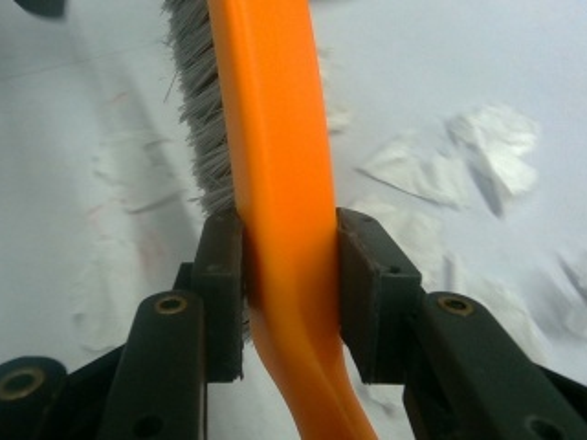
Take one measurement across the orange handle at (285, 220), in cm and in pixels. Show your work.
Real size ≈ 2.1 cm
Endpoints: (246, 227), (335, 213)
Apparent size = √((335 - 246)² + (227 - 213)²) = 90 px
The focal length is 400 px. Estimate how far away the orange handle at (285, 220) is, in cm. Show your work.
Distance = focal length × real size / apparent size = 400 × 2.1 / 90 = 9.3 cm
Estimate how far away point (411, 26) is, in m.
0.296
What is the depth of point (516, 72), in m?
0.280
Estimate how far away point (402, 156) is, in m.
0.241
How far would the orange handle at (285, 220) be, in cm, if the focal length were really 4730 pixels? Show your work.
Distance = focal length × real size / apparent size = 4730 × 2.1 / 90 = 110.4 cm
